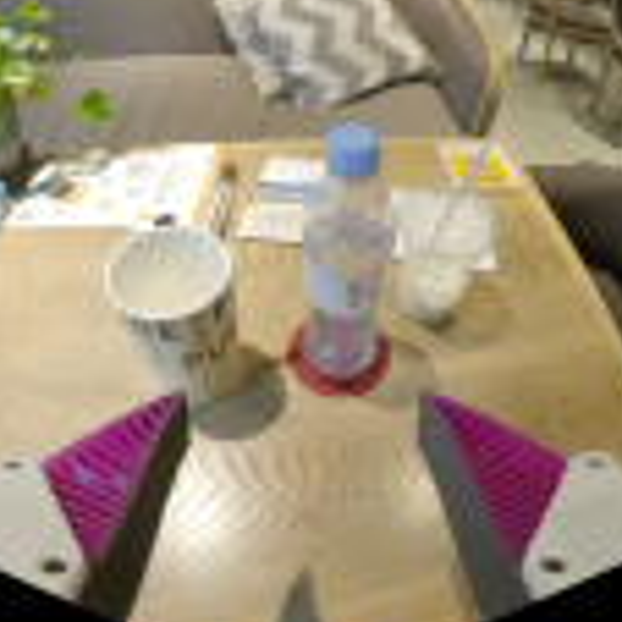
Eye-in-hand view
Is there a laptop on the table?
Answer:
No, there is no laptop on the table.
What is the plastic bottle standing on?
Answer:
The plastic bottle is standing on a red coaster.
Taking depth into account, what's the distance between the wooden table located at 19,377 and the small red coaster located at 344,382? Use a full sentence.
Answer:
The distance from the wooden table located at 19,377 to the small red coaster located at 344,382 is 30.5 cm.
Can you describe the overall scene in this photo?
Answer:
A wooden table holds a pale cup with dark lettering, a clear bottle, a glass with a straw and some papers. Behind it is a grey-brown sofa with a cushion, and a green plant is at the left. The two magenta-and-grey fingers of a gripper reach in from the bottom corners.
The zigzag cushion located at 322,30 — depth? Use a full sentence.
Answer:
Looking through the camera, the zigzag cushion located at 322,30 is about 107.6 cm away.
